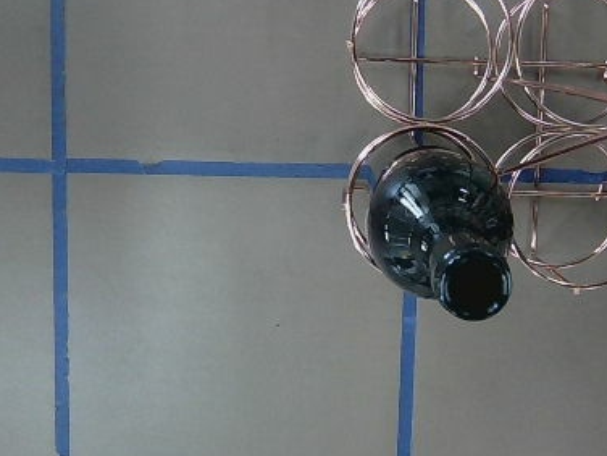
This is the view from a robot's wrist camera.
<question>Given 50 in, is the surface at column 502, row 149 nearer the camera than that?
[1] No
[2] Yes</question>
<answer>2</answer>
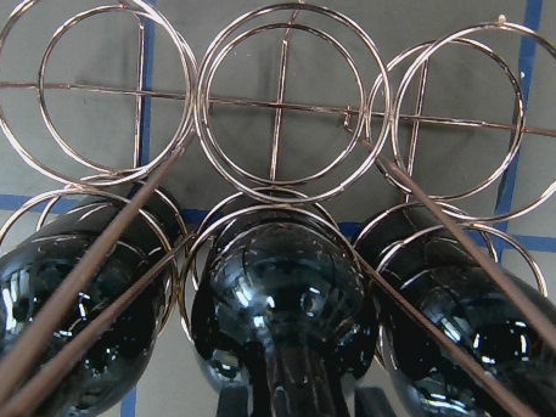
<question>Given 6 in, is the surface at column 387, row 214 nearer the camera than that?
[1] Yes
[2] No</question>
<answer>2</answer>
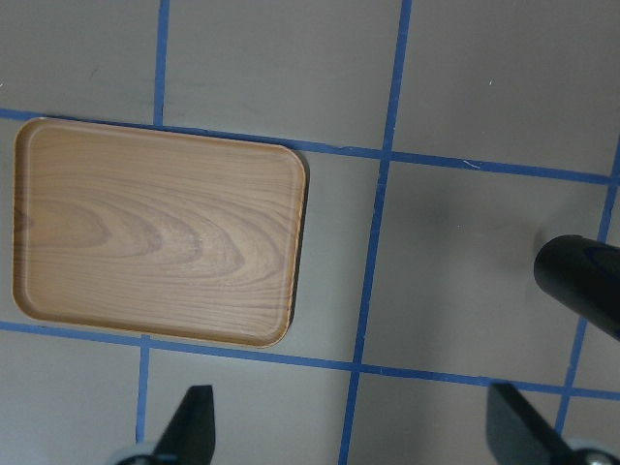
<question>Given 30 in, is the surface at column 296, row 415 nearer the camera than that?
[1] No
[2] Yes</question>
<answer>2</answer>
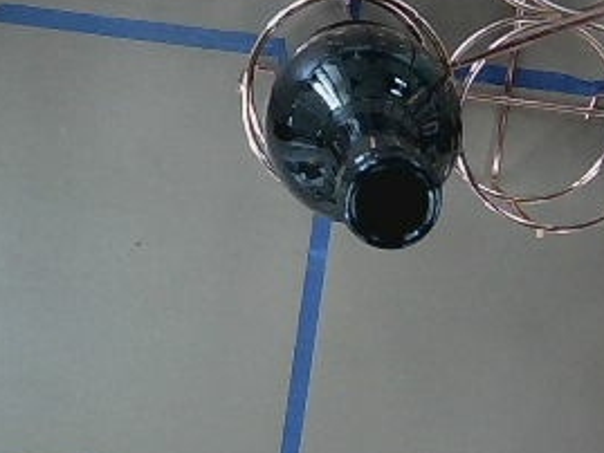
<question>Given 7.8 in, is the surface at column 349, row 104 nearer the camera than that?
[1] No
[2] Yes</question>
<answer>1</answer>
